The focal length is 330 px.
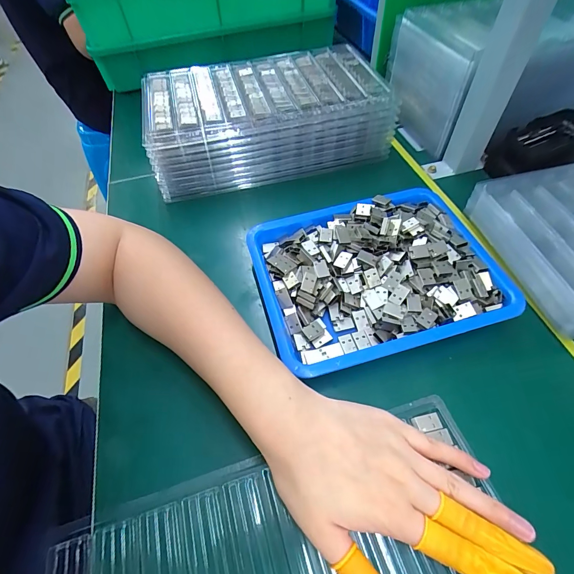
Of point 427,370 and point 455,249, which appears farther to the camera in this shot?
point 455,249

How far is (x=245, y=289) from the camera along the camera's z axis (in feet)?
1.106

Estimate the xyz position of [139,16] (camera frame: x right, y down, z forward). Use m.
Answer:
(-0.356, -0.651, 0.801)

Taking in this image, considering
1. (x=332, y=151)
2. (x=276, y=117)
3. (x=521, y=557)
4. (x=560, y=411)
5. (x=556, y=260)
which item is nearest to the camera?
(x=521, y=557)

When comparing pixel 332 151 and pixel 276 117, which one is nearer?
pixel 276 117

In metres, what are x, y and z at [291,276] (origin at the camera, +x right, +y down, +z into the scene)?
(0.004, -0.010, 0.308)

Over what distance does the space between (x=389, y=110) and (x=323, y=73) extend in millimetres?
108

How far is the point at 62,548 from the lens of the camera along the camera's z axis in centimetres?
21.4

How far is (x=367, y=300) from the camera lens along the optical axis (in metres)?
0.303

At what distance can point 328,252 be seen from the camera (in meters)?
0.323

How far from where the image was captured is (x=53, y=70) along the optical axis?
37.01 inches

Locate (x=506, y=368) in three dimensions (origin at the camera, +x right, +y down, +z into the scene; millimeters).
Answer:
(183, 68, 277)

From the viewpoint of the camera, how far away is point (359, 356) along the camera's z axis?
0.860ft

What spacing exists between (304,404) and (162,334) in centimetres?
13.0

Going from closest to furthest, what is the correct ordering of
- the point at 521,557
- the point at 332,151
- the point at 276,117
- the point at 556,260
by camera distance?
the point at 521,557
the point at 556,260
the point at 276,117
the point at 332,151

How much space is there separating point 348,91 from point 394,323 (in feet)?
0.947

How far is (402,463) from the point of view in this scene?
211 mm

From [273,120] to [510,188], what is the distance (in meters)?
0.265

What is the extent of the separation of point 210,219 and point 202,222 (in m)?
0.011

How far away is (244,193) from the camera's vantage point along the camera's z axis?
431 mm

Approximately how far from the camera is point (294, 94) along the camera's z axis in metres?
0.408

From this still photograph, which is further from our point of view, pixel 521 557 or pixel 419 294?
pixel 419 294

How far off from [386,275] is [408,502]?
0.179 meters
